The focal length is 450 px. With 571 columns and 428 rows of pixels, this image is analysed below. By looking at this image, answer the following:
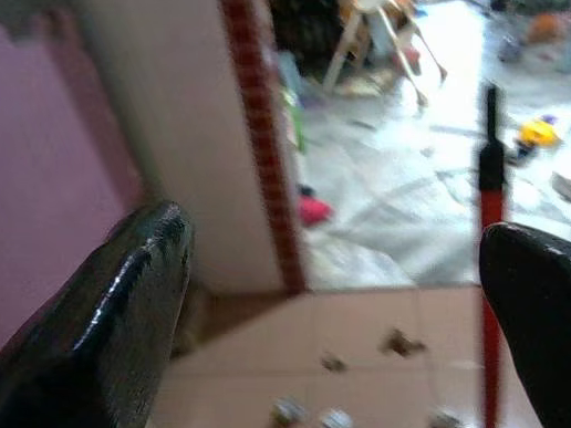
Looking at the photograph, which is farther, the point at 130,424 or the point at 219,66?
the point at 219,66

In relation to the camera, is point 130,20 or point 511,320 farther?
point 130,20

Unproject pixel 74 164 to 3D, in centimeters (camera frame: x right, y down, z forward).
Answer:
(-39.1, -9.3, 85.7)

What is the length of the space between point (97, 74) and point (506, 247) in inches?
43.31

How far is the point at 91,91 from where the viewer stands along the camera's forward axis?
3.020 ft

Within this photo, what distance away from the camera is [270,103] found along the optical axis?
1025mm

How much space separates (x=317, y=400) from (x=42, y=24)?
36.67 inches

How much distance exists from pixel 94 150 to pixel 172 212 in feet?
2.95

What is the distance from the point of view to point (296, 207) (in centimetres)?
123.4

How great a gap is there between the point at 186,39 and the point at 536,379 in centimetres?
101.5

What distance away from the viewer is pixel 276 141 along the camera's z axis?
1070 millimetres

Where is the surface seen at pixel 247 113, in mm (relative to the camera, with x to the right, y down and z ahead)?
(-87, -232, 1043)

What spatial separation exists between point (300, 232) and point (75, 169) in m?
0.61

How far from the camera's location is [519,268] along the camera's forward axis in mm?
85

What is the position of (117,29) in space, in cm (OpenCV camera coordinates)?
(-35.8, -39.6, 97.7)

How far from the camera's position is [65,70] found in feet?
2.84

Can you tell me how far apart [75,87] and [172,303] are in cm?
91.7

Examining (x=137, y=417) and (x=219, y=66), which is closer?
(x=137, y=417)

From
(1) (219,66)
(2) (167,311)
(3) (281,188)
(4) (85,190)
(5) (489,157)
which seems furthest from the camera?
(3) (281,188)

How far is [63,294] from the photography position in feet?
0.22

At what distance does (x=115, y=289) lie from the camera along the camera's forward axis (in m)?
0.07

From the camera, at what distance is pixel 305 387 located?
1.04m

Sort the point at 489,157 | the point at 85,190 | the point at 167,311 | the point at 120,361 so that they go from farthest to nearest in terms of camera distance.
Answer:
the point at 85,190
the point at 489,157
the point at 167,311
the point at 120,361
